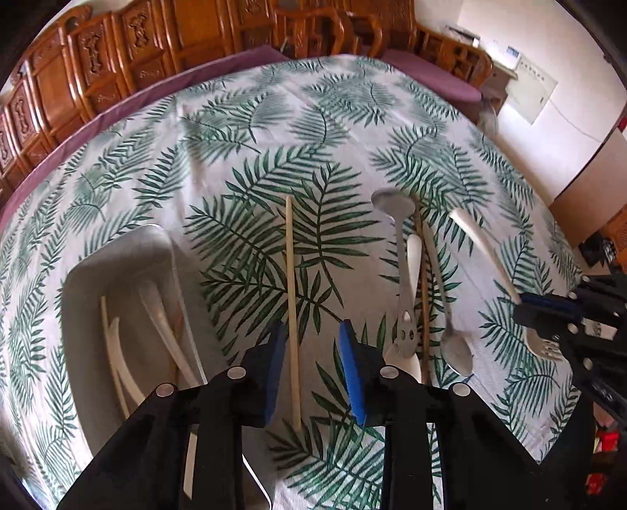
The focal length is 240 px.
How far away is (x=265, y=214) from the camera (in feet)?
0.69

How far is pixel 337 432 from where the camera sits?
142 mm

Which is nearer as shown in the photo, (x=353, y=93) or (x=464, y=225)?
(x=464, y=225)

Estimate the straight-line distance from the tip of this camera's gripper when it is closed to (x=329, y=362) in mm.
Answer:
48

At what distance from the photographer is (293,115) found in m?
0.28

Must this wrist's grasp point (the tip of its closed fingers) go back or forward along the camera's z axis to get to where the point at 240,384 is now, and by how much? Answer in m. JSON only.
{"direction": "back", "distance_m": 0.057}

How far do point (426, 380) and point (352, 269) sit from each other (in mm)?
109

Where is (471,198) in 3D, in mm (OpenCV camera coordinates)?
(195, -85, 242)

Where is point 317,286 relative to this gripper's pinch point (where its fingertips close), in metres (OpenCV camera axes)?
(0.003, -0.019, 0.056)

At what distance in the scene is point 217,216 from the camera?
20.7 centimetres

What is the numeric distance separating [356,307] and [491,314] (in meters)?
0.14

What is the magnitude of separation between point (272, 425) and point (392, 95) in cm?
49.3

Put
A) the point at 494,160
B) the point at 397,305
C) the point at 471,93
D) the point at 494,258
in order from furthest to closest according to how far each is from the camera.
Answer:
the point at 471,93 → the point at 494,160 → the point at 397,305 → the point at 494,258

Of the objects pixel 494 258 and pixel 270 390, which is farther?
pixel 494 258

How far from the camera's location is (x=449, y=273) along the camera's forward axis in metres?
0.20

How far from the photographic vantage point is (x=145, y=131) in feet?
0.90

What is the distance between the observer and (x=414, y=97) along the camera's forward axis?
347 mm

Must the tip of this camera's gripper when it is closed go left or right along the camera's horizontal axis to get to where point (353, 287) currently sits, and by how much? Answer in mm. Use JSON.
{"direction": "right", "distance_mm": 32}

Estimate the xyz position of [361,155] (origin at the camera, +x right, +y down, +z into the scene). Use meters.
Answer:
(0.056, -0.129, 0.253)

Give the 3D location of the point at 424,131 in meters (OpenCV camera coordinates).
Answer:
(0.166, -0.202, 0.292)

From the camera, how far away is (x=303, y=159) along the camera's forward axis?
9.58 inches

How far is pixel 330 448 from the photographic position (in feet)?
0.45

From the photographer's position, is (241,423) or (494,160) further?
(494,160)

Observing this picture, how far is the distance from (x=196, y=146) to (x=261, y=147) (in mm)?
87

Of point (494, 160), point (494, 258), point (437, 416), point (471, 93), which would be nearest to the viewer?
point (437, 416)

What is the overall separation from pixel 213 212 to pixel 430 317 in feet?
0.70

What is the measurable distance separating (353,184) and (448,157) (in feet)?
0.55
